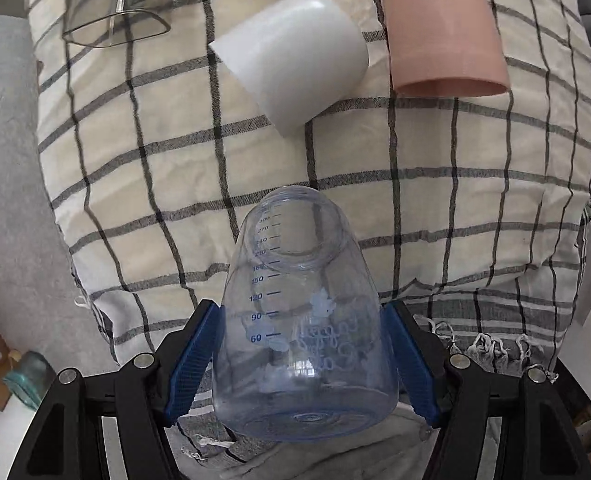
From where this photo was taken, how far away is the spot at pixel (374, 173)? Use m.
0.193 m.
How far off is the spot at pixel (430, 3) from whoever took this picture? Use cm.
It's 9.6 cm away.
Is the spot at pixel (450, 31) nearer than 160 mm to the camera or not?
yep
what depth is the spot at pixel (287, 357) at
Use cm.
Its depth is about 8.1 cm.
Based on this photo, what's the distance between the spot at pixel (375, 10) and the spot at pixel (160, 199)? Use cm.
20.6 cm
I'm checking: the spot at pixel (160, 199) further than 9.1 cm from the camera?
yep
